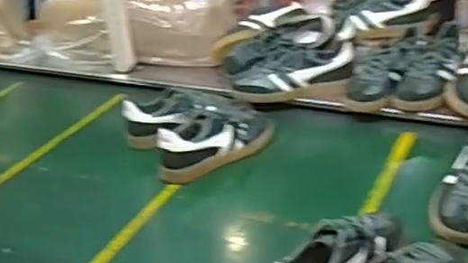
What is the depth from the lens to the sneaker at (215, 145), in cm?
118.7
